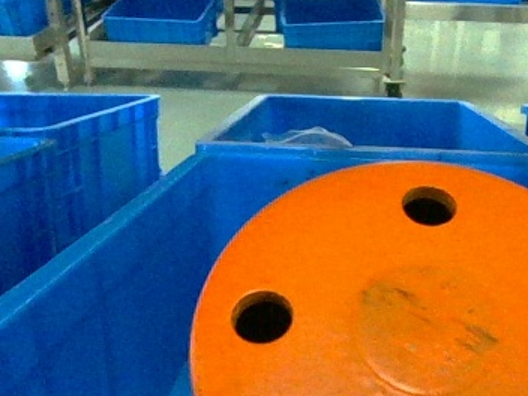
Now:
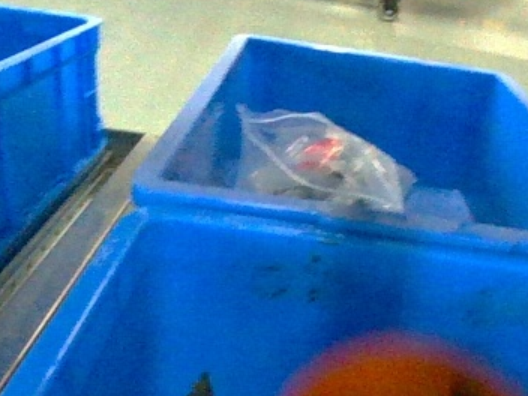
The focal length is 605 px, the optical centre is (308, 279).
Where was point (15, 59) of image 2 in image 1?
[108, 110]
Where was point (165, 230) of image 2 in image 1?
[218, 162]
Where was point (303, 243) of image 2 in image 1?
[304, 163]
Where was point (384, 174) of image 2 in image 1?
hidden
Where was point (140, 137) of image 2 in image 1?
hidden
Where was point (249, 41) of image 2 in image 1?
[268, 98]
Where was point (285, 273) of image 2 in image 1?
[294, 184]
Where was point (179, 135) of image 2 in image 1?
[222, 128]
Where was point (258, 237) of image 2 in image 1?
[275, 161]
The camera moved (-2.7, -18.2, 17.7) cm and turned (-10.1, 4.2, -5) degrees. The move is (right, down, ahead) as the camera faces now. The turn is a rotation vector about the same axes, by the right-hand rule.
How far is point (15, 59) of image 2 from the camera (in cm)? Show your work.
Same point in image 1: (108, 110)
Lens distortion: small
Without the rotation = (108, 110) rotated by (10.1, -4.2, 5) degrees = (63, -40)
Parallax in y = -40 − 59 = -99 px
Pixels from centre = -40 − 279 = -319 px
Depth = (focal length × move down − pixels from centre × move ahead) / parallax = (605 × (-18.2) − (-319) × 17.7) / (-99) = (-11011 − (-5646.3)) / (-99) = -5364.7 / (-99) = 54.2 cm
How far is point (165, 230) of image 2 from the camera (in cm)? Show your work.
Same point in image 1: (218, 162)
Lens distortion: small
Without the rotation = (218, 162) rotated by (10.1, -4.2, 5) degrees = (182, 34)
Parallax in y = 34 − 230 = -196 px
Pixels from centre = 34 − 279 = -245 px
Depth = (focal length × move down − pixels from centre × move ahead) / parallax = (605 × (-18.2) − (-245) × 17.7) / (-196) = (-11011 − (-4336.5)) / (-196) = -6674.5 / (-196) = 34.1 cm
